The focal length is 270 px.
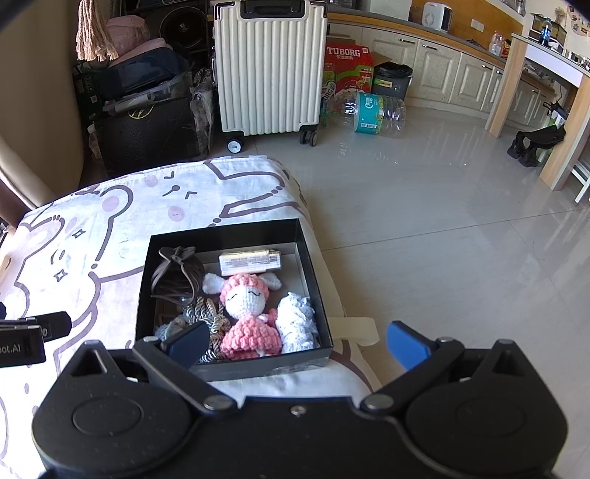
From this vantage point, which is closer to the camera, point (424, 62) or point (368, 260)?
point (368, 260)

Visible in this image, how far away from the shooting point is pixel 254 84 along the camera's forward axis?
0.744 metres

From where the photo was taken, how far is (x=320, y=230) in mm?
683

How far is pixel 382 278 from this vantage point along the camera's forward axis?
23.65 inches

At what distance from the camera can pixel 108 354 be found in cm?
6.7

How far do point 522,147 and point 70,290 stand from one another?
1950 mm

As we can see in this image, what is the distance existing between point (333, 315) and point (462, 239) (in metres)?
0.552

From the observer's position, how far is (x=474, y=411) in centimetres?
4.5

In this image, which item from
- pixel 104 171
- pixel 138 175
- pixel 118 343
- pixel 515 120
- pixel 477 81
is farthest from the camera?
pixel 515 120

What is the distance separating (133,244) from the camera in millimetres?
399

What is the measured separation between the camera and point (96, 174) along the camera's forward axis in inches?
30.16

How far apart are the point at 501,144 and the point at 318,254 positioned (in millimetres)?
1614

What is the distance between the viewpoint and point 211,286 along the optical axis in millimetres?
316

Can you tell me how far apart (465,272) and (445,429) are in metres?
0.705

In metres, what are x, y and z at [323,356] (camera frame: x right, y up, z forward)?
(0.023, -0.101, 0.264)

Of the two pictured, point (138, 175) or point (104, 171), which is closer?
point (138, 175)

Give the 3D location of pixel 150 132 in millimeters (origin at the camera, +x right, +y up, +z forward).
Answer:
(-473, 388, 709)

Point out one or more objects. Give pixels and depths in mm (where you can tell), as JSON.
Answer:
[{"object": "black box", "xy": [306, 258], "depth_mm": 329}, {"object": "white suitcase", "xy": [269, 70], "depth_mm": 715}, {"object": "twisted cord", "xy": [210, 317]}, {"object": "small cream packet", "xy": [250, 262], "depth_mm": 330}]
